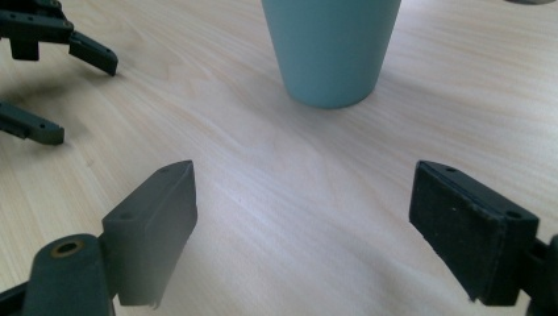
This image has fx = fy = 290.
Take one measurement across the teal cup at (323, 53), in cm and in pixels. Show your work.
Actual size ~ 6.8 cm
Opposite edges: (275, 53), (384, 53)
Size in pixels = 384 - 275 = 109 px
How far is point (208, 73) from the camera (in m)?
0.249
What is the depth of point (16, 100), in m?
0.265
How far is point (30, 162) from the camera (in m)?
0.210
